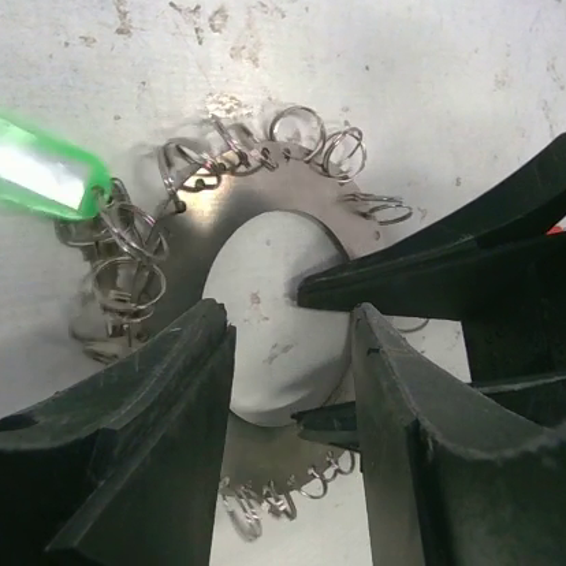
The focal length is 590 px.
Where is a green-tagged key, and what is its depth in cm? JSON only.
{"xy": [3, 162], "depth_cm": 17.0}
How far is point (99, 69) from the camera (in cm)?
18.9
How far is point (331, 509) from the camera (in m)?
0.272
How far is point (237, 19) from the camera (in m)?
0.224
